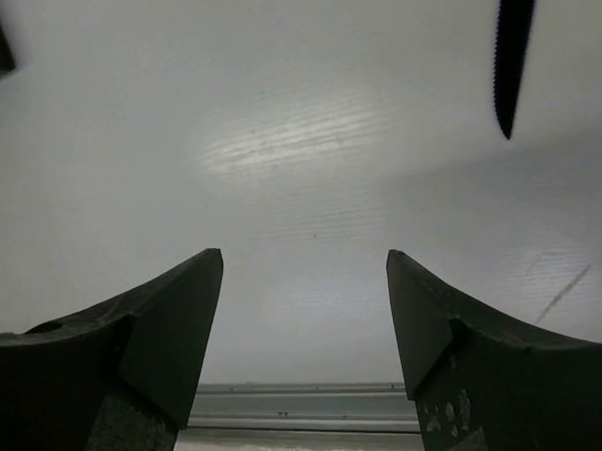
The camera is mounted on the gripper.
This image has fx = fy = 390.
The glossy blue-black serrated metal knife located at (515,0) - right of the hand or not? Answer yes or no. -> yes
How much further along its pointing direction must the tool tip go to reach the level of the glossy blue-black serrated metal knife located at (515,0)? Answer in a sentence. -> Only counting the approach direction, the glossy blue-black serrated metal knife located at (515,0) is forward of the fingertip plane by 171mm.
